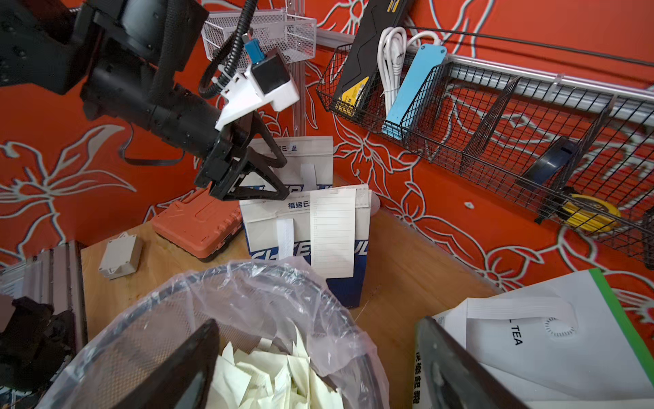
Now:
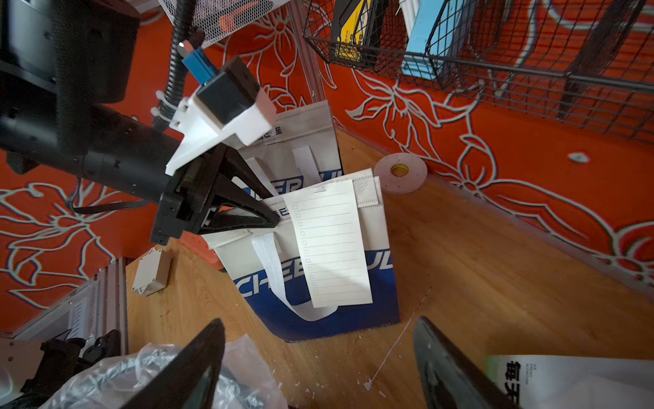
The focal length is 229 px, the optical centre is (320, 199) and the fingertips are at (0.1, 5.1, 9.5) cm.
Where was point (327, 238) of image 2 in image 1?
[332, 226]
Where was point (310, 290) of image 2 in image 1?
[311, 264]
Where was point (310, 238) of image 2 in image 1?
[320, 225]
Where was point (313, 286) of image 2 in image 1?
[314, 261]
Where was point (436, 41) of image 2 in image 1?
[406, 119]
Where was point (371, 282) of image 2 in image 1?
[354, 262]
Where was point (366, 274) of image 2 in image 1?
[352, 255]
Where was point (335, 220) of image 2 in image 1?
[339, 214]
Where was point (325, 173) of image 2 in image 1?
[321, 185]
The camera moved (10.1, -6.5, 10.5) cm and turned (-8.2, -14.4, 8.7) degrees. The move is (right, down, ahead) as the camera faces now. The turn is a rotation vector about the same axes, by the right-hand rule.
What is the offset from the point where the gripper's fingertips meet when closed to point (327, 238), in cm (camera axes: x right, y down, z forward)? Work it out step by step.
Match in image 1: (332, 226)
Lens distortion: small
Without the rotation = (332, 226) rotated by (8.2, 14.4, -8.7) degrees = (393, 187)
Parallax in x = 393 - 327 = 66 px
Pixels from centre = 393 - 320 = 73 px
Depth = (focal length · move right - pixels from centre · move ahead) / parallax = (229 · 10.1 - 73 · 10.5) / 66 = (2312.9 - 766.5) / 66 = 1546.4 / 66 = 23.4 cm
Right of the camera ≈ 0.8 cm
Down from the camera ≈ 3.7 cm
Offset = (right, down, depth) - fingertips = (0.8, 3.7, 23.4) - (0.1, 5.1, 9.5) = (0.7, -1.4, 13.9) cm
Would closing now pinch that exact spot? no
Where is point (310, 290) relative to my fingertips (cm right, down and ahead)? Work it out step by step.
Match in image 1: (311, 264)
Lens distortion: small
Without the rotation = (311, 264) rotated by (8.2, 14.4, -8.7) degrees = (376, 227)
Parallax in x = 376 - 310 = 66 px
Pixels from centre = 376 - 320 = 56 px
Depth = (focal length · move right - pixels from centre · move ahead) / parallax = (229 · 10.1 - 56 · 10.5) / 66 = (2312.9 - 588) / 66 = 1724.9 / 66 = 26.1 cm
Right of the camera ≈ -1.1 cm
Down from the camera ≈ 9.7 cm
Offset = (right, down, depth) - fingertips = (-1.1, 9.7, 26.1) - (0.1, 5.1, 9.5) = (-1.2, 4.6, 16.6) cm
Would closing now pinch that exact spot? no
